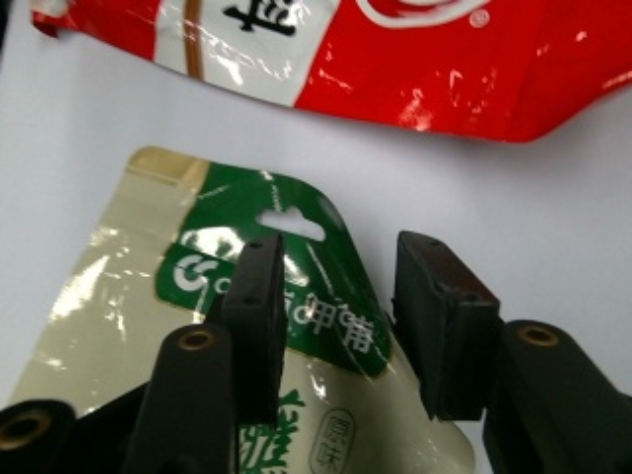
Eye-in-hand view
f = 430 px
(1) From this vantage point, how far off is the spot at (552, 344)? Roughly is fine.
Solution: about 0.07 m
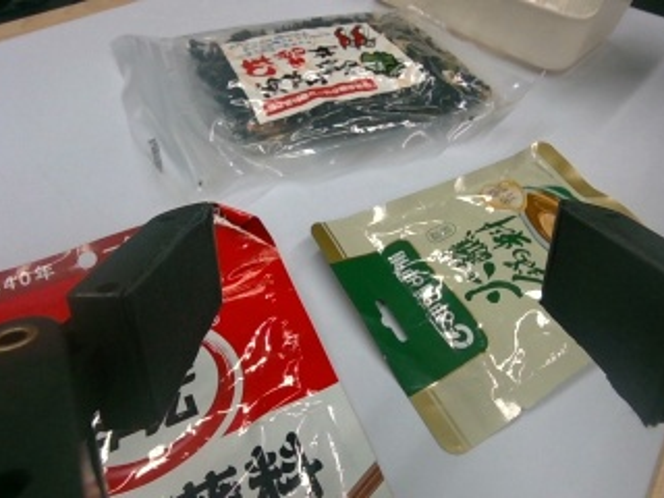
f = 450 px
(2) From this vantage point, how far off is the spot at (582, 266)? Roughly is fine.
Solution: about 0.09 m
